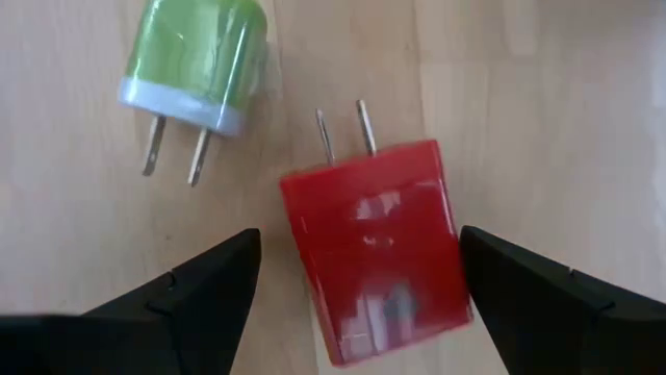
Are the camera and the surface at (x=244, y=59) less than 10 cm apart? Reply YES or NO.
YES
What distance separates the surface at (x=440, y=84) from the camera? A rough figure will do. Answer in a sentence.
That's 12 cm.
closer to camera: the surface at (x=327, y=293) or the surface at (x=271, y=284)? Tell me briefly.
Should be the surface at (x=327, y=293).
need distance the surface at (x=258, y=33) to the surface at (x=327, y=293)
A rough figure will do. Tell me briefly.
roughly 7 cm
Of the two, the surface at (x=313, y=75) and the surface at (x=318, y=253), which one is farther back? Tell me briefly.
Farther: the surface at (x=313, y=75)
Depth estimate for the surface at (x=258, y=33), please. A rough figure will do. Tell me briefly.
About 9 cm.
